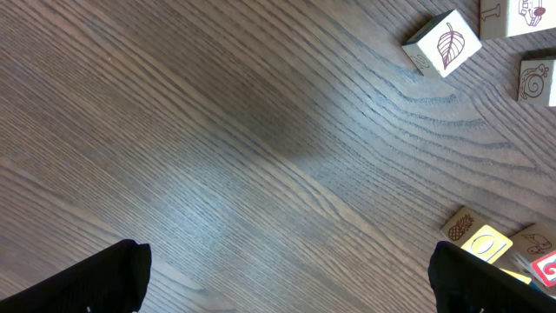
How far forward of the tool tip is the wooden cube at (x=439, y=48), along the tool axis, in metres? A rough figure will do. 0.12 m.
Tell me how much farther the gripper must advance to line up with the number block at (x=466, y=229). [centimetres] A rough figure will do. Estimated 11 cm.
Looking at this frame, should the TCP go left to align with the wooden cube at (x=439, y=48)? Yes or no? No
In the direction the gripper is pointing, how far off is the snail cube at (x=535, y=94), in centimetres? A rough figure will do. 12 cm more.
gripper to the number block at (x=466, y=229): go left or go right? Should be right.
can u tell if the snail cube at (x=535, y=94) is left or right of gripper right
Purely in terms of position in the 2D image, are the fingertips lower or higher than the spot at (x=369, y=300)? The fingertips are higher in the 2D image.
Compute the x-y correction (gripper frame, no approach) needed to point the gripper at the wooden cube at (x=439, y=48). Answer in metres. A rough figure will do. In the gripper's own frame, pointing the fingers straight at the wooden cube at (x=439, y=48) calls for a shift of 0.10 m to the right and 0.06 m up.
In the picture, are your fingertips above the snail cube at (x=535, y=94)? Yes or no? No.
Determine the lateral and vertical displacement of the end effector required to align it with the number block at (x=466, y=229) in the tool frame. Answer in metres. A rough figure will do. It's 0.15 m to the right and 0.08 m down.
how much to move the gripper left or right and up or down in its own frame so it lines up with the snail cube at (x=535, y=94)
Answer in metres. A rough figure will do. Aligning the claw with the snail cube at (x=535, y=94) in the tool frame takes 0.18 m to the right and 0.03 m up.
